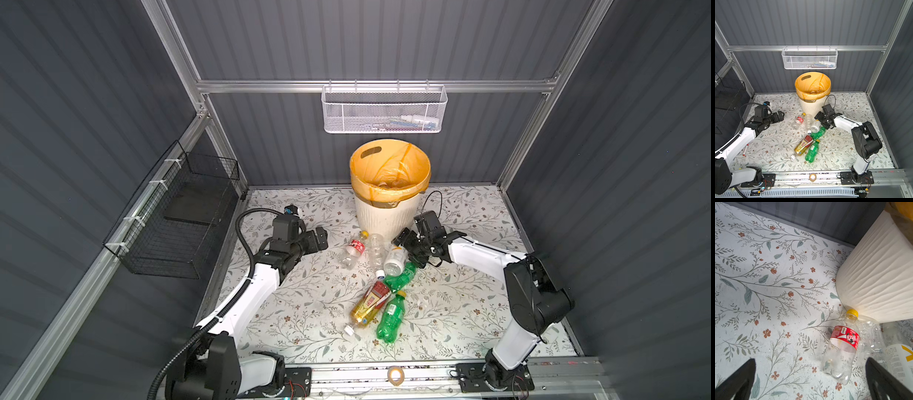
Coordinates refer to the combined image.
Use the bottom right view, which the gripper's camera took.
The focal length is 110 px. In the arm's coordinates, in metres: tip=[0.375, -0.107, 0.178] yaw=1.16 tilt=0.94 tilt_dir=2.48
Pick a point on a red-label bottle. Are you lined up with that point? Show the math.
Red-label bottle: at (842, 347)
Where the gripper would land, going straight down: (783, 359)
Offset right in the image ~ 0.113 m
Offset up in the image ~ 0.022 m
Image right, in the arm's axes = (cos(yaw), sin(yaw)) = (cos(1.16), sin(1.16)) = (0.399, 0.917)
Image up, in the arm's axes = (-sin(yaw), cos(yaw)) = (-0.917, 0.399)
Move = offset right * image right + offset up * image up = 0.113 * (0.399, 0.917) + 0.022 * (-0.917, 0.399) = (0.025, 0.112) m
Goal = tip + move = (0.375, -0.107) + (0.025, 0.112) = (0.400, 0.005) m
Distance to move = sqrt(0.025**2 + 0.112**2) = 0.115 m
Lined up (within 0.02 m)? 0.115 >= 0.02, so no
